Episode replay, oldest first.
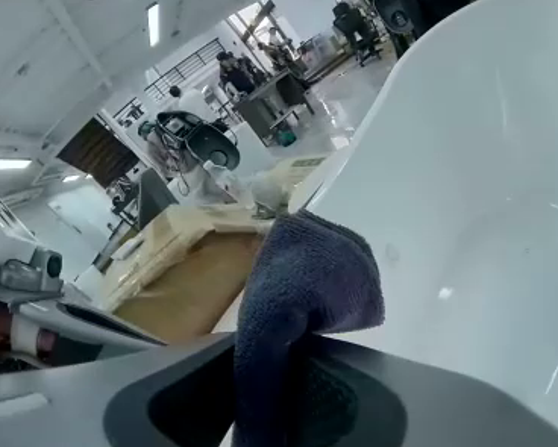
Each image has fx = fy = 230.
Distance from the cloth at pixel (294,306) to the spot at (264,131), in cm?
approx. 313.1 cm

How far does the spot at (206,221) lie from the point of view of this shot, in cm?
approx. 39.6 cm

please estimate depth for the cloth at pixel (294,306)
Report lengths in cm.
approx. 8.0 cm

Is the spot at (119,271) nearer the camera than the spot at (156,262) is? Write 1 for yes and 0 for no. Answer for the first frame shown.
0

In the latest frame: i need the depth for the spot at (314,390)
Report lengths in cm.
approx. 7.3 cm

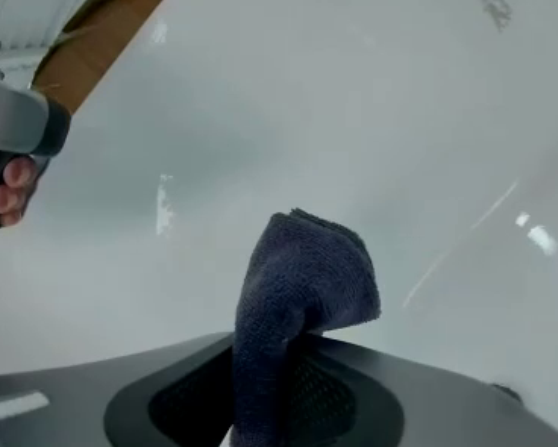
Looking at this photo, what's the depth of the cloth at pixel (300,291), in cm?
approx. 8.4 cm

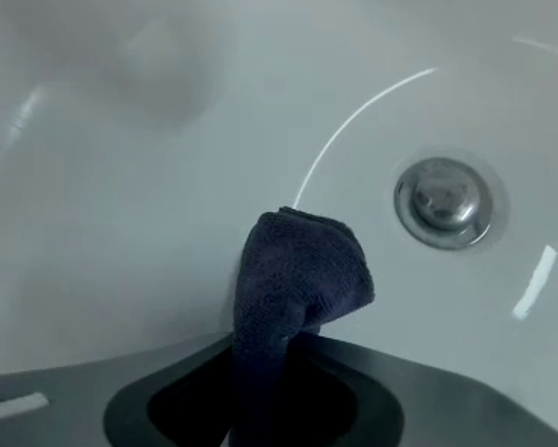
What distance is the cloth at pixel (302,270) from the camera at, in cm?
approx. 8.7 cm

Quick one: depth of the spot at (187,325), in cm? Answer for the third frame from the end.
approx. 36.1 cm

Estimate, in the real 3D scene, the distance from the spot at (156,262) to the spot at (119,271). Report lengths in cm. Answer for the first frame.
approx. 18.4 cm

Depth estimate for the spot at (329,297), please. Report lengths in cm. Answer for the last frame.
approx. 9.0 cm

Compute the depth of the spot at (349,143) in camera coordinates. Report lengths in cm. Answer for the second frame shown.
approx. 22.3 cm

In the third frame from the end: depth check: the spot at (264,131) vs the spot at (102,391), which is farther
the spot at (264,131)

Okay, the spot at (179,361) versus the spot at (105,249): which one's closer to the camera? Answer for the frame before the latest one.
the spot at (179,361)

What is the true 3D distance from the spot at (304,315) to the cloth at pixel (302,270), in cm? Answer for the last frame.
approx. 1.8 cm

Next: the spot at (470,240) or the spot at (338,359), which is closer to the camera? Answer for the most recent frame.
the spot at (338,359)

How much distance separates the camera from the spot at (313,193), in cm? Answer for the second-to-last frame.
approx. 22.9 cm

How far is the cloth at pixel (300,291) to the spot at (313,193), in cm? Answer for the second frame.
approx. 15.8 cm

